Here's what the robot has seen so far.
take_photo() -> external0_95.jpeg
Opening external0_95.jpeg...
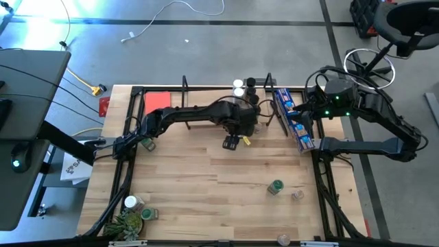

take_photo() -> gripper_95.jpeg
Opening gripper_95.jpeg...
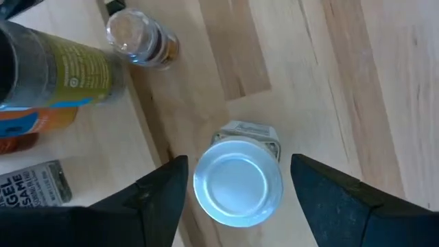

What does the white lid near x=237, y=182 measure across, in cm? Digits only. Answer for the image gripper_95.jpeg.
4.3
